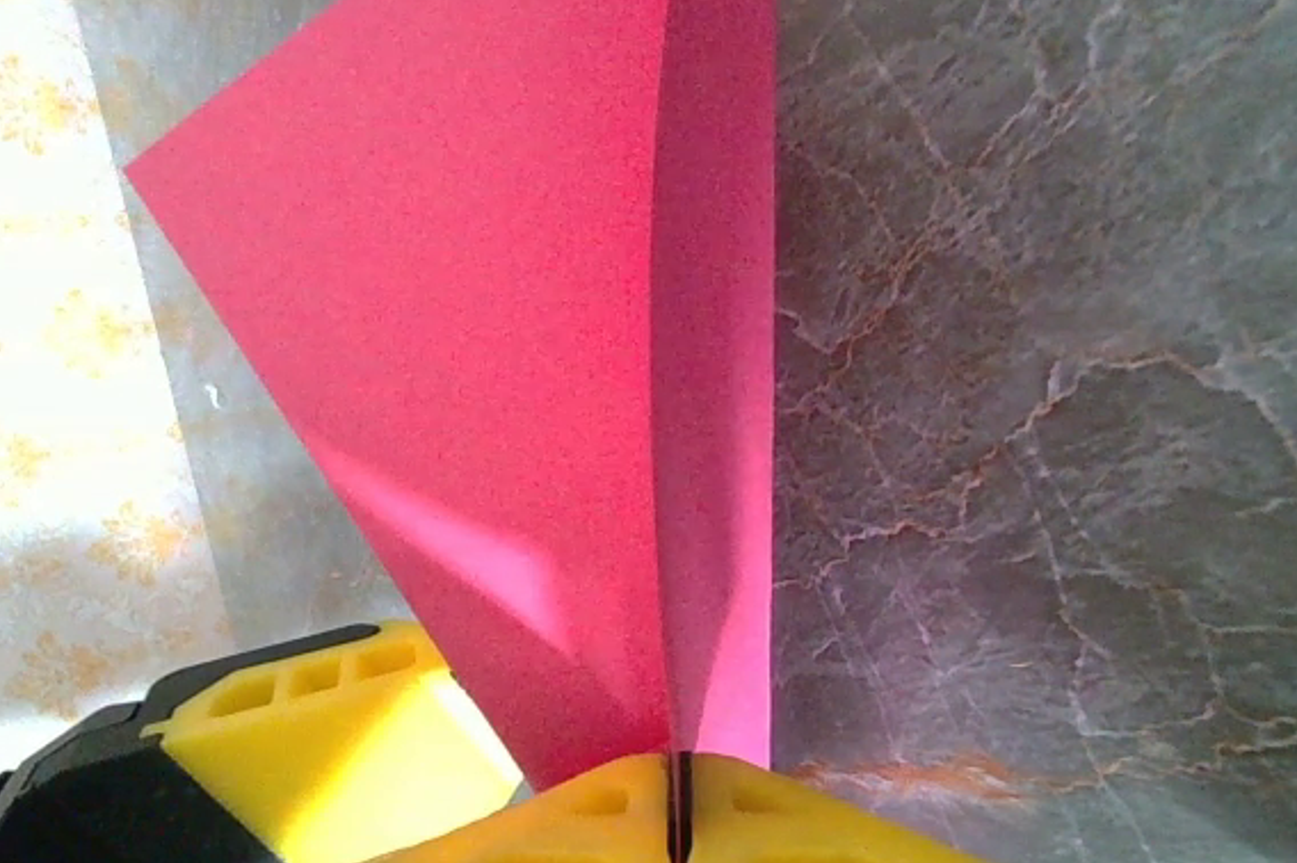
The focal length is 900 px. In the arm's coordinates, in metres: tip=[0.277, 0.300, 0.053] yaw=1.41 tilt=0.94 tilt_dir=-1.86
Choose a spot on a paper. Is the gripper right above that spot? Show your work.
Paper: at (471, 220)
Spot straight below the gripper: (913, 682)
Gap right in the image ≈ -0.047 m
Gap up in the image ≈ 0.055 m
Image right, in the arm's axes = (cos(yaw), sin(yaw)) = (cos(1.41), sin(1.41)) = (0.160, 0.987)
Image up, in the arm's axes = (-sin(yaw), cos(yaw)) = (-0.987, 0.160)
Move = gap right × image right + gap up × image up = -0.047 × (0.160, 0.987) + 0.055 × (-0.987, 0.160) = (-0.062, -0.038) m
Target = tip + move = (0.277, 0.300) + (-0.062, -0.038) = (0.215, 0.262) m
Length of the move = √((-0.062)² + (-0.038)²) = 0.073 m
Lined up (within 0.02 m)? 0.073 ≥ 0.02, so no
